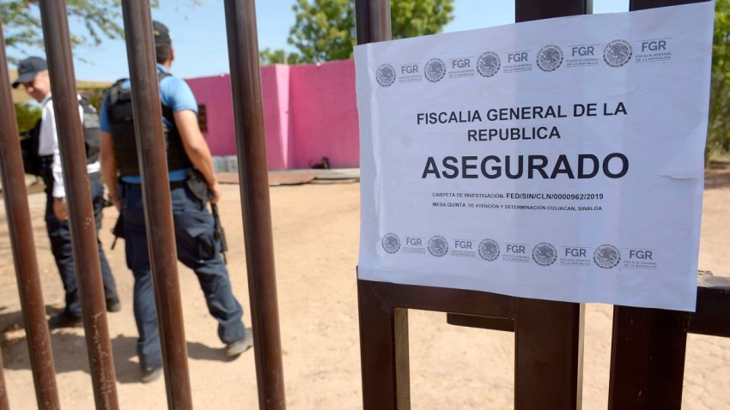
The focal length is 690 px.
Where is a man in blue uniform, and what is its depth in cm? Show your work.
Pixel: (185, 207)
Opposite edges: (154, 21), (226, 353)
Size in pixels = sqrt((226 - 154)**2 + (353 - 21)**2) = 340 px
Real size ~ 175.3 cm
Distance from the camera = focal length * real size / size in pixels = 690 * 175.3 / 340 = 355.8 cm
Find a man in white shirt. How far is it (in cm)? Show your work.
Pixel: (57, 190)
Opposite edges: (41, 59), (80, 324)
Size in pixels = sqrt((80 - 41)**2 + (324 - 59)**2) = 268 px
Real size ~ 158.0 cm
Distance from the camera = focal length * real size / size in pixels = 690 * 158.0 / 268 = 406.8 cm
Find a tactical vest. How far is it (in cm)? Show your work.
Pixel: (128, 131)
Opposite edges: (109, 88), (174, 169)
Size in pixels = sqrt((174 - 109)**2 + (169 - 88)**2) = 104 px
Real size ~ 52.7 cm
Distance from the camera = focal length * real size / size in pixels = 690 * 52.7 / 104 = 349.6 cm
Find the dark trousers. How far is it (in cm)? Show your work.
Pixel: (191, 255)
Opposite edges: (137, 184), (223, 342)
Size in pixels = sqrt((223 - 137)**2 + (342 - 184)**2) = 180 px
Real size ~ 93.8 cm
Distance from the camera = focal length * real size / size in pixels = 690 * 93.8 / 180 = 359.6 cm
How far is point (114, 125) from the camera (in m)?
3.558
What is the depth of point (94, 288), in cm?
214.7
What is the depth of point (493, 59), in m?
1.693
